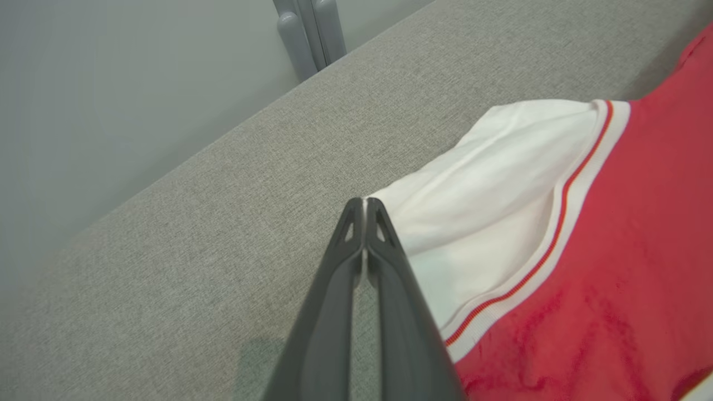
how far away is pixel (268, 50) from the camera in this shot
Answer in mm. approx. 466 mm
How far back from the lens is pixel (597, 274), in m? approx. 0.139 m
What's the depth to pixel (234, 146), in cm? approx. 21.8 cm
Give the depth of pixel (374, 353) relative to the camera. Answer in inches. approx. 5.8 in
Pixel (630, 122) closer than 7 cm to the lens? nope
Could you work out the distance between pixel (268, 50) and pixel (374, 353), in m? approx. 0.488 m
